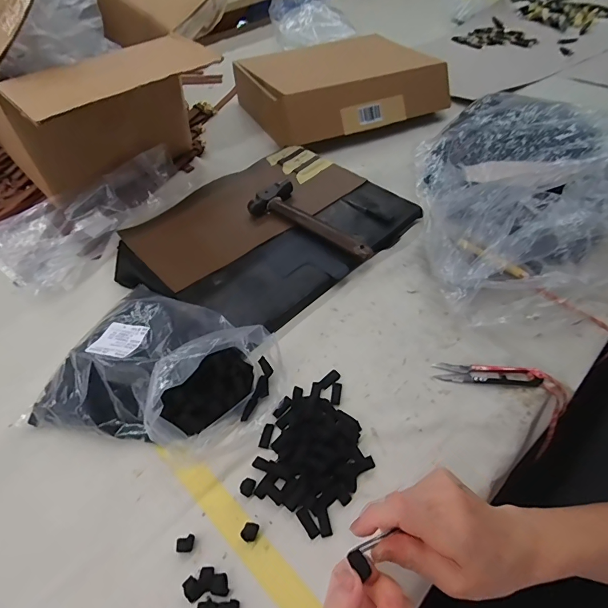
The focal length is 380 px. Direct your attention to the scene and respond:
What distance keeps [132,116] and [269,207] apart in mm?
254

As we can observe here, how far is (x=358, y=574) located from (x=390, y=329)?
0.863ft

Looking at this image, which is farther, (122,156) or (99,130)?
(122,156)

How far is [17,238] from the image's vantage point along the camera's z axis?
1.763 feet

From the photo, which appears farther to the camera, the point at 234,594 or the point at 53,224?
the point at 53,224

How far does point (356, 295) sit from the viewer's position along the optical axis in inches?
18.84

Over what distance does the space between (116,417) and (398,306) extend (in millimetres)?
330

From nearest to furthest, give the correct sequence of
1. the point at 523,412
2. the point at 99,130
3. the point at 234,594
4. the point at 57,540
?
1. the point at 234,594
2. the point at 57,540
3. the point at 523,412
4. the point at 99,130

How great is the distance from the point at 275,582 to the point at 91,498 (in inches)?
7.20

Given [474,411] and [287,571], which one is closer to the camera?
[287,571]

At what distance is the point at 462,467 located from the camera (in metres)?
0.348

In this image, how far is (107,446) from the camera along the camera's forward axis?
36.8 centimetres

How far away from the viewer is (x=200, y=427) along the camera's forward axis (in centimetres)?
35.9

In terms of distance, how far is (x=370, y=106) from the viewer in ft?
2.360

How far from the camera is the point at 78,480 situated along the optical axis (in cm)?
35.4

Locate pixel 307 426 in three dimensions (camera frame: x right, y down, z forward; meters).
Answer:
(0.004, 0.116, 0.359)

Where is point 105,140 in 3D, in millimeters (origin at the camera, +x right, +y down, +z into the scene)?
(-301, -248, 575)

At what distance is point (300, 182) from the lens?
2.009ft

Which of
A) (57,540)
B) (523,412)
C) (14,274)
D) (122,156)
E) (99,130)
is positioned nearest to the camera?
(57,540)

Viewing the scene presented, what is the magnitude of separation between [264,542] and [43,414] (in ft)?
0.806

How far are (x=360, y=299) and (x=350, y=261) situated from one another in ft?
0.168

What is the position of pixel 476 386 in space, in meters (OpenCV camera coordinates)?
(0.178, 0.085, 0.391)

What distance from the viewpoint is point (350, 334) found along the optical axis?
0.440 m
